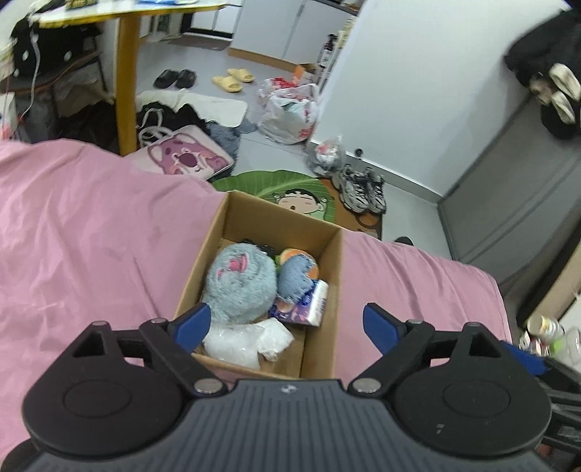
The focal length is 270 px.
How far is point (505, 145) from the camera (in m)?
1.016
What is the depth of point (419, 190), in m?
1.486
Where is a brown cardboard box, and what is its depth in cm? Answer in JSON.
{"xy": [243, 217], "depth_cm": 35.6}
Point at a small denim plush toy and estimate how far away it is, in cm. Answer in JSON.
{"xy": [295, 282], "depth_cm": 30.7}
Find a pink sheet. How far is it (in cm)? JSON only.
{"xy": [101, 238], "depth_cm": 32.7}
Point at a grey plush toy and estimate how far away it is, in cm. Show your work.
Position in the image: (240, 279)
Opposite edges: (235, 323), (245, 243)
Span in the image = sqrt((245 - 235)^2 + (323 - 243)^2) = 81 px
Physical span ≈ 9.2 cm
Depth = focal length * physical span / span in the image = 270 * 9.2 / 81 = 30.7 cm
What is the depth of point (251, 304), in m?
0.285
